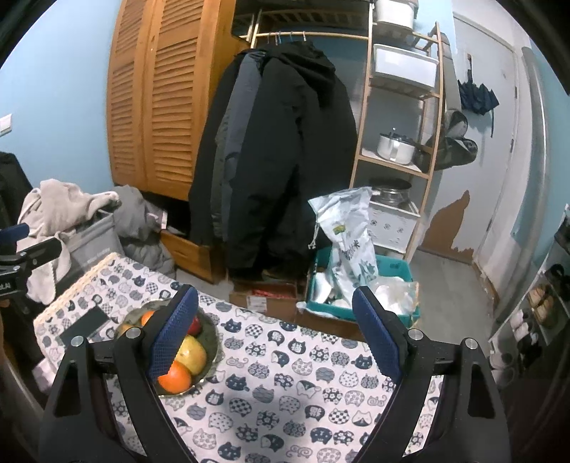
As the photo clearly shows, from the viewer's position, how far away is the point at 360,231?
2.193 ft

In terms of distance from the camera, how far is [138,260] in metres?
0.86

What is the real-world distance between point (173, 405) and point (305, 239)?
0.58m

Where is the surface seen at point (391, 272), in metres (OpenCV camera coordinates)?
(0.433, 0.159, 0.733)

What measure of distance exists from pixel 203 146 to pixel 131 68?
649 millimetres

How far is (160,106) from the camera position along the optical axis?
2.299ft

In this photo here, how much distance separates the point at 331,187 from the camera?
67.4 cm

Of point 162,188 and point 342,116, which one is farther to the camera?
point 162,188

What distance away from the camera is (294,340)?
0.43 m

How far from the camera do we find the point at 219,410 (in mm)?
274

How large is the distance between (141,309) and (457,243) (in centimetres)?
201.7

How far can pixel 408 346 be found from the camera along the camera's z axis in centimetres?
6.4

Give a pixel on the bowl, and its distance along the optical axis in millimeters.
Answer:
(214, 338), 397 millimeters

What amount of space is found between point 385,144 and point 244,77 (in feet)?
1.78

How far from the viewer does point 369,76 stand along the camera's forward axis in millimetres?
586

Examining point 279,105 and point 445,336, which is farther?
point 445,336

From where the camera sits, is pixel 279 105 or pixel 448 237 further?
pixel 448 237

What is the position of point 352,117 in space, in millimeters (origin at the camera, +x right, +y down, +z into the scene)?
(328, -484, 816)
